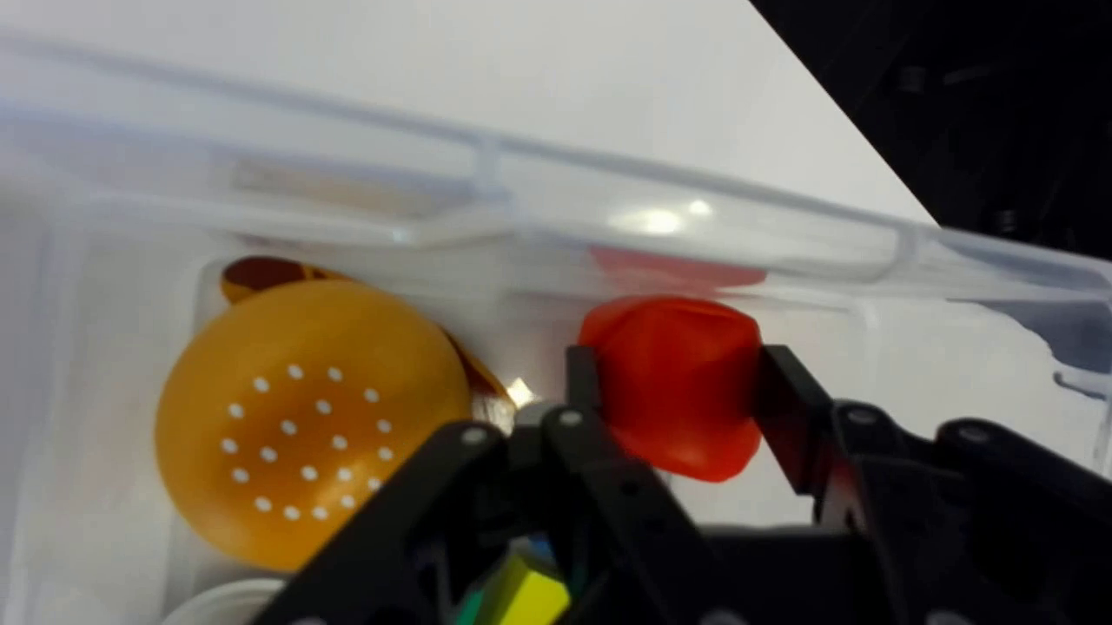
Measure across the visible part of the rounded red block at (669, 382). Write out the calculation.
Physical span ≈ 4.4 cm
Edges: (669, 296), (669, 472)
Span in the image = 472 - 296 = 176 px
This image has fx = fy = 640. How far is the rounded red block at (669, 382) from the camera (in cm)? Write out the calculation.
Depth = focal length × physical span / span in the image = 640 × 4.4 / 176 = 16.0 cm
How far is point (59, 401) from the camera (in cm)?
15.3
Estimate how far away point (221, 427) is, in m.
0.136
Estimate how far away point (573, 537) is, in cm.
10.8
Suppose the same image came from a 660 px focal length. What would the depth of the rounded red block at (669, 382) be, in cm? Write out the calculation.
Depth = focal length × physical span / span in the image = 660 × 4.4 / 176 = 16.5 cm
